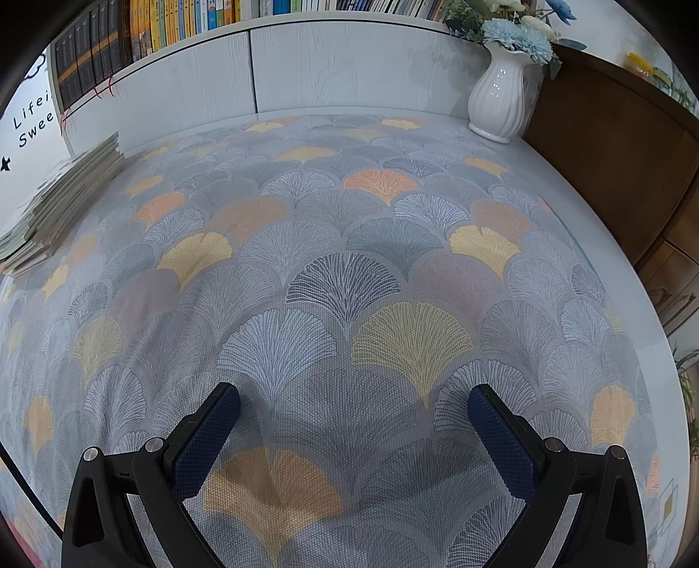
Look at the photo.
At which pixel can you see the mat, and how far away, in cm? x=349, y=262, 18 cm
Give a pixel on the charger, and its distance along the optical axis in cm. This image doesn't seem to have a charger in it.
